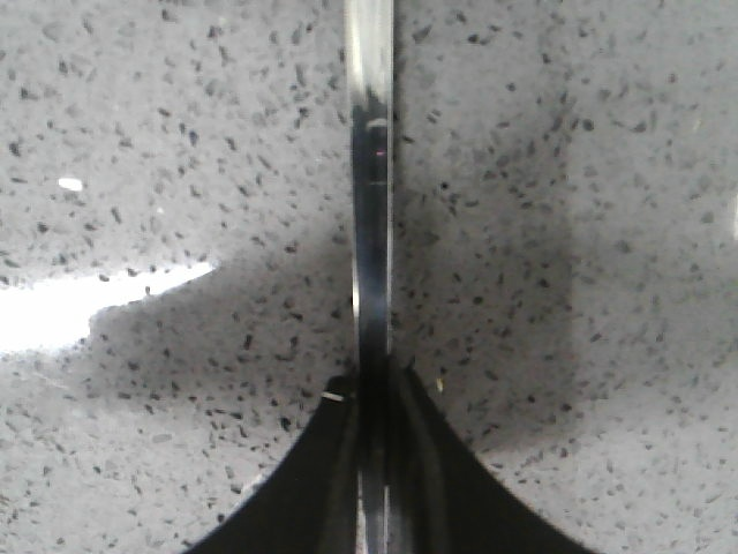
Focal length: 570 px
Question: Could you tell me how far apart pixel 253,337 and pixel 361,305 really are?
(A) 24 millimeters
(B) 11 millimeters
Answer: (A) 24 millimeters

Question: Roughly how far is pixel 110,328 from pixel 69,284 in the actual scene?
Answer: 12 millimeters

Question: Could you estimate how far pixel 246,435 is from the camera?
(A) 125 millimeters
(B) 86 millimeters
(C) 182 millimeters
Answer: (A) 125 millimeters

Question: Estimate depth: pixel 361,305.
(A) 66 millimeters
(B) 216 millimeters
(C) 119 millimeters
Answer: (C) 119 millimeters

Question: what is distance of pixel 216,450 to the camera
(A) 39 millimeters
(B) 85 millimeters
(C) 125 millimeters
(D) 58 millimeters
Answer: (C) 125 millimeters

Question: What is the distance between pixel 216,450 and pixel 40,304, measured point to point?
(A) 47 millimeters
(B) 91 millimeters
Answer: (A) 47 millimeters

